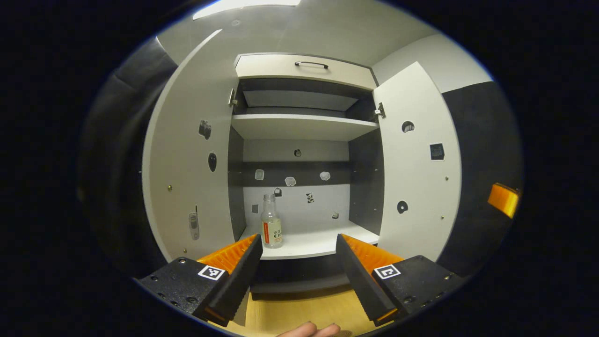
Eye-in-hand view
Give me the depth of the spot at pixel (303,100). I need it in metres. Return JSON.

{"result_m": 0.569}

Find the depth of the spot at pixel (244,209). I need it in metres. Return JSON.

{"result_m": 0.590}

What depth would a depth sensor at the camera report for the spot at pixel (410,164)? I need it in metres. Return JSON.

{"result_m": 0.302}

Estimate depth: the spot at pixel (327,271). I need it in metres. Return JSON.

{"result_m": 0.470}

